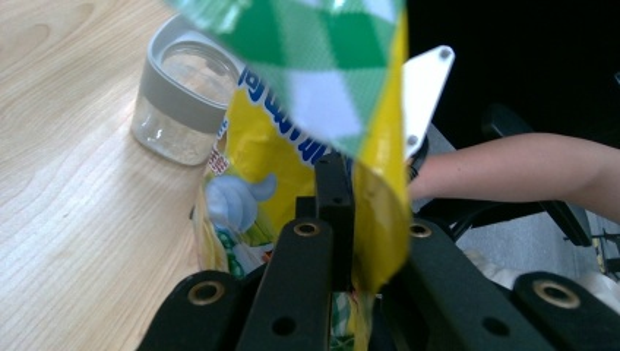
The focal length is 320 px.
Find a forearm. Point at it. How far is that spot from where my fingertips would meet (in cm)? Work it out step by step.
Where the fingertips would meet: at (338, 181), depth ≈ 11.2 cm
Forearm: at (528, 167), depth ≈ 32.4 cm
Forward = object depth − fingertip depth = 32.4 − 11.2 = 21.2 cm
Right of the fingertips ≈ 21.5 cm
Down from the fingertips ≈ -1.0 cm
Straight-line distance = √(forward² + right² + down²) = √(21.2² + 21.5² + (-1.0)²) = 30.2 cm
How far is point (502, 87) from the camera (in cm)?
106.5
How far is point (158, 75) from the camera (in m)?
0.203
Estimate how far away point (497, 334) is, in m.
0.050
